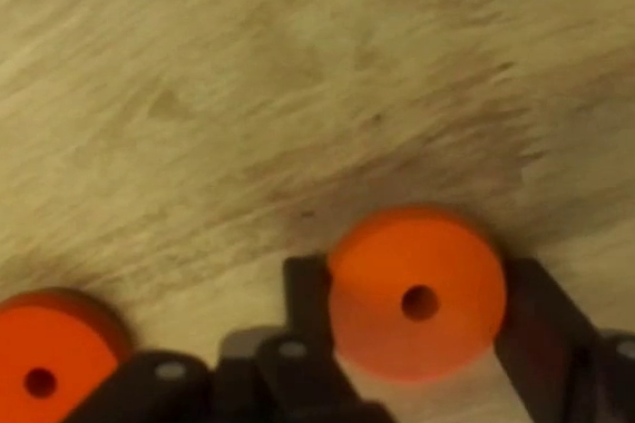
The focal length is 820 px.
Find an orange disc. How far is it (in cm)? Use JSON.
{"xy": [416, 267], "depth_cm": 16.0}
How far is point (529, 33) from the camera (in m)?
0.16
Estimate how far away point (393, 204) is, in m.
0.17
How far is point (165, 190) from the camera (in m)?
0.17
